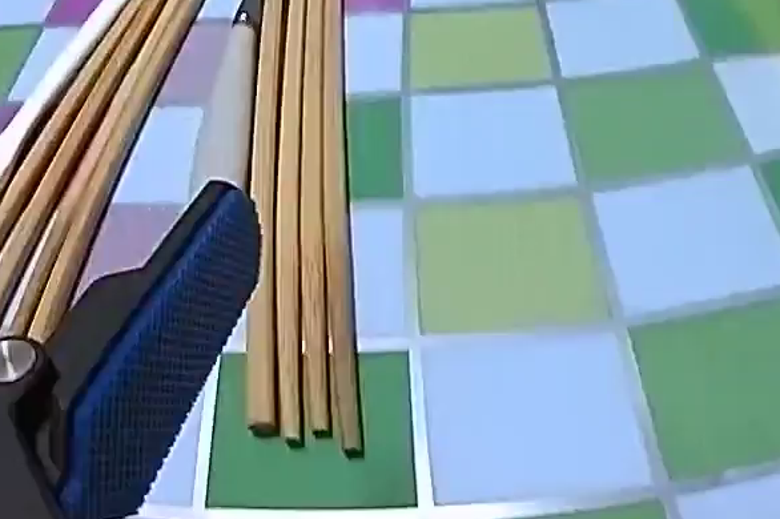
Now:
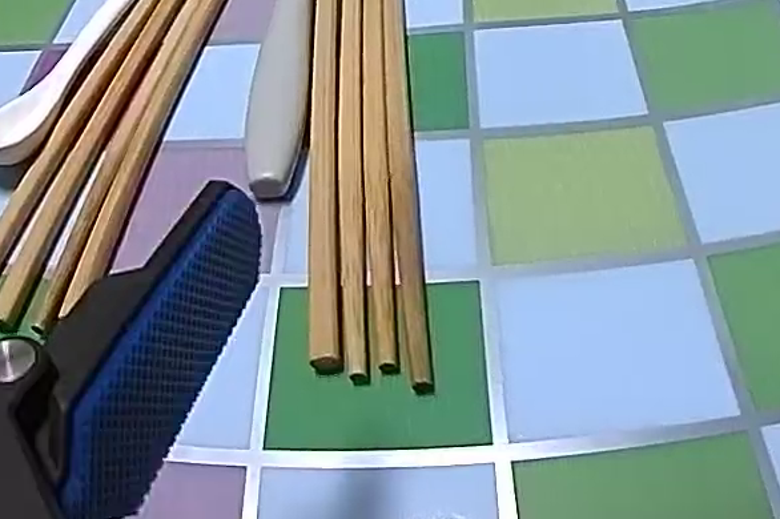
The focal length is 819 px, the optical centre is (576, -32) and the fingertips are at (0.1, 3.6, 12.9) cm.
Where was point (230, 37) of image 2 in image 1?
[176, 100]
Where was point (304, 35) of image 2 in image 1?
[246, 99]
